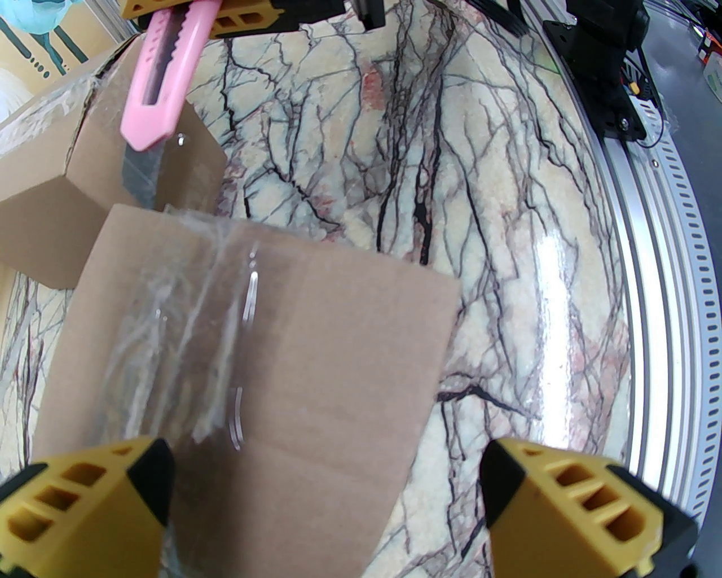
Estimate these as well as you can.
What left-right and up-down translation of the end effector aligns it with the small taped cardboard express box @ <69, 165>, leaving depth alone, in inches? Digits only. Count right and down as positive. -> (-5.0, -2.5)
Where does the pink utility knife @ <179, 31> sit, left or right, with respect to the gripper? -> left
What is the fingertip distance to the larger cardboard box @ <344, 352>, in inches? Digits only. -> 1.1
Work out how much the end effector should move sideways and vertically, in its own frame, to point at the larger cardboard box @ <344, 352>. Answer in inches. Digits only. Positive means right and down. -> (0.4, -1.0)
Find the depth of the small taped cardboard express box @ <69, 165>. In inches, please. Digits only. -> 6.2
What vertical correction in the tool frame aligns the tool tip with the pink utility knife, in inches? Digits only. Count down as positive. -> -4.6
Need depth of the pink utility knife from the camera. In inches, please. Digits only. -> 4.4
